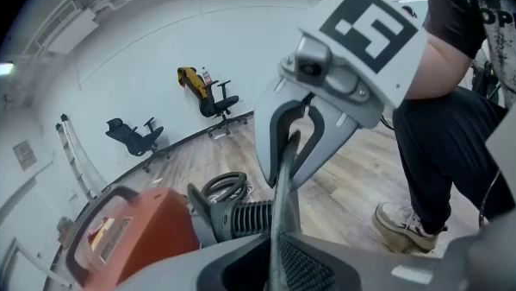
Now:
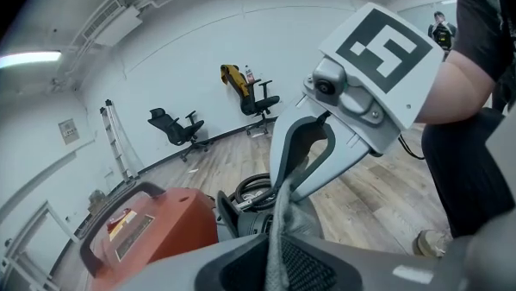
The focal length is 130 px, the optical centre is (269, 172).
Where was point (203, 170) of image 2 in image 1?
[167, 178]
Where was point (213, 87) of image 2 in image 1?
[170, 91]
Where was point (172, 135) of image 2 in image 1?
[132, 145]
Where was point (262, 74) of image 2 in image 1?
[220, 75]
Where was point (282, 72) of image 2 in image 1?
[241, 72]
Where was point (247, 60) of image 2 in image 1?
[206, 61]
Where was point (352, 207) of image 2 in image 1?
[311, 192]
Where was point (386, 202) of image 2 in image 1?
[341, 183]
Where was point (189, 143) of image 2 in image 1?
[150, 152]
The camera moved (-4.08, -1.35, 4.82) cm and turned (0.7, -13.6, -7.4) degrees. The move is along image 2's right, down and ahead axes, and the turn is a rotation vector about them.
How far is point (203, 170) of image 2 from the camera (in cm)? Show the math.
Same point in image 1: (167, 178)
Lens distortion: too large to triangulate
Depth ≈ 146.6 cm
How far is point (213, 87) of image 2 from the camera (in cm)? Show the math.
Same point in image 1: (170, 91)
Lens distortion: too large to triangulate
Depth ≈ 224.6 cm
